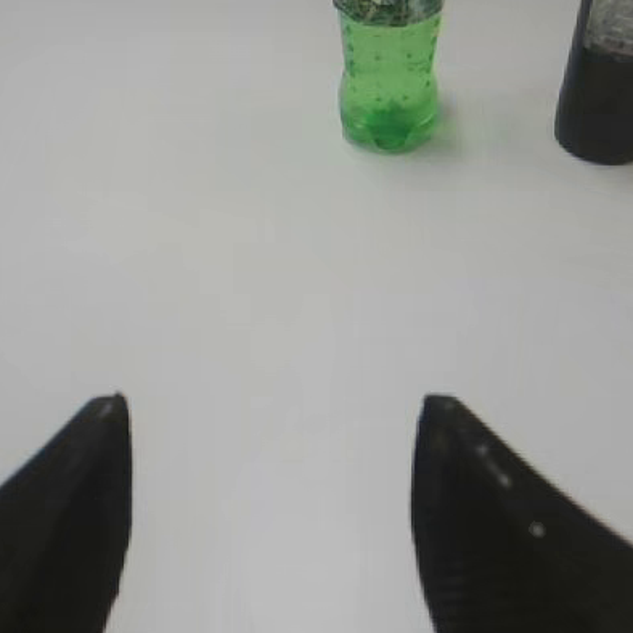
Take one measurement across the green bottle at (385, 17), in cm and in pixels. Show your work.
Physical size ≈ 4.9 cm
Endpoints: (340, 17), (438, 18)
Size in the image = √((438 - 340)² + (18 - 17)²) = 98 px
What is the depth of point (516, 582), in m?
0.080
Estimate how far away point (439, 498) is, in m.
0.105
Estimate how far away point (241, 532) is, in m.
0.312
